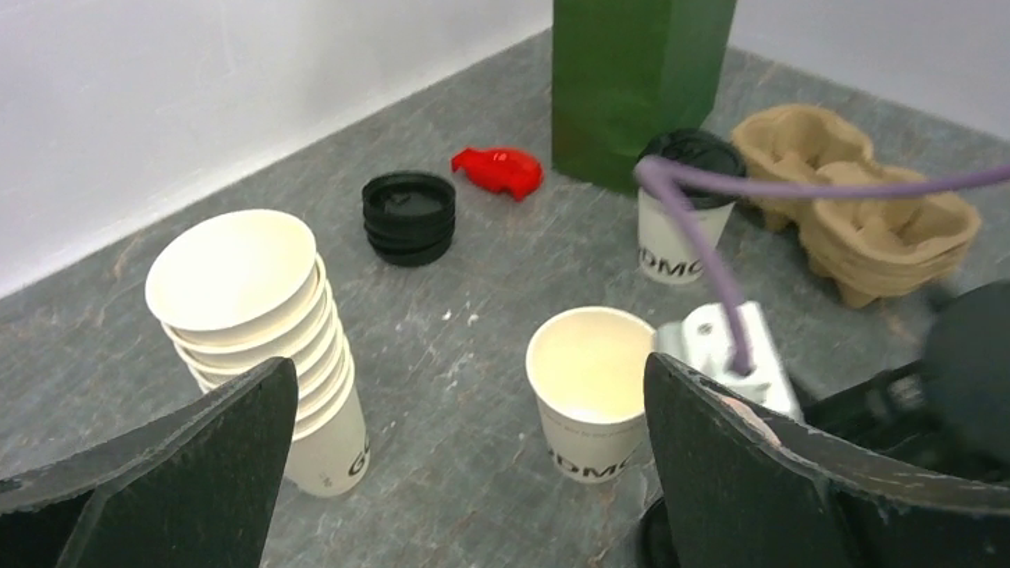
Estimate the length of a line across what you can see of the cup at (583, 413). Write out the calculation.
Actual size: about 12.5 cm
Endpoints: (577, 480), (593, 307)
Size in the image = sqrt((593 - 577)^2 + (480 - 307)^2) = 174 px
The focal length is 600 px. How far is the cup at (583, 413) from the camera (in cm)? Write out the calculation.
Distance from the camera = focal length * actual size / size in the image = 600 * 12.5 / 174 = 43.1 cm
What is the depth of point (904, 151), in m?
0.660
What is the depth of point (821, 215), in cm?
49.0
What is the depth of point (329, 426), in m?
0.375
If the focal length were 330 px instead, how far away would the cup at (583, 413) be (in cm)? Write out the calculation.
Distance from the camera = focal length * actual size / size in the image = 330 * 12.5 / 174 = 23.7 cm
